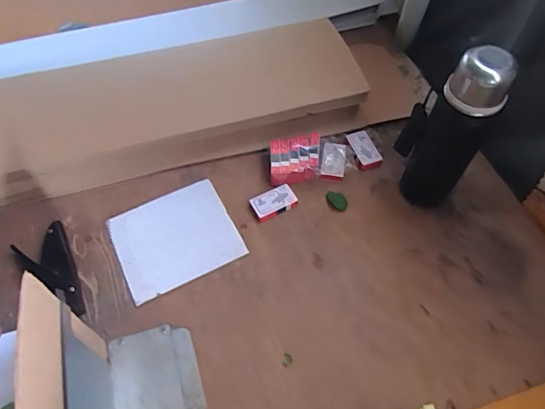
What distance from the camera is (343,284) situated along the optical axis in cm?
59.7

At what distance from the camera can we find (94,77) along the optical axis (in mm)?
702

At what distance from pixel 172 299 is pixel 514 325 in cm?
46.8

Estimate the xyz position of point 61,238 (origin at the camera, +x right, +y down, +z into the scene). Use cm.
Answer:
(-31.6, 5.1, 62.5)

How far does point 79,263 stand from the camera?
61.0cm

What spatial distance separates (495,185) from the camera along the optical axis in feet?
2.21

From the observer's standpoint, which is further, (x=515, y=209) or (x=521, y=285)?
(x=515, y=209)

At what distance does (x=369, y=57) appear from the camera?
84.1 cm

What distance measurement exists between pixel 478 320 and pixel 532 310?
0.260 feet

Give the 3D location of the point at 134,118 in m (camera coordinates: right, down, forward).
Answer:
(-0.225, -0.140, 0.681)

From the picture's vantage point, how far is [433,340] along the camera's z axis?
1.835 feet

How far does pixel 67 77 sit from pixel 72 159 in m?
0.16

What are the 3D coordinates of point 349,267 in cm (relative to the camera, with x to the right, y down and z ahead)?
(11.2, 9.3, 61.1)

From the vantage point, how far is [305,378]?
532 millimetres

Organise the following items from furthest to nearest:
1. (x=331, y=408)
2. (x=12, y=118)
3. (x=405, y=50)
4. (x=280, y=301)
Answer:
(x=405, y=50) → (x=12, y=118) → (x=280, y=301) → (x=331, y=408)

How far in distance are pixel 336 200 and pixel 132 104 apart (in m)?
0.37

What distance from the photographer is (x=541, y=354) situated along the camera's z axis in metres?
0.55

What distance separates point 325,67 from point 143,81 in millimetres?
306

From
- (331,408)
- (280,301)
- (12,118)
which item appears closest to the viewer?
(331,408)

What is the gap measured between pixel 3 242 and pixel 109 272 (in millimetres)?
176

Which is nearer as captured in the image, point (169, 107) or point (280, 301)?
point (280, 301)

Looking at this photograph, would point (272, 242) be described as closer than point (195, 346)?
No

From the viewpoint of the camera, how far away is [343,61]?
0.70 metres
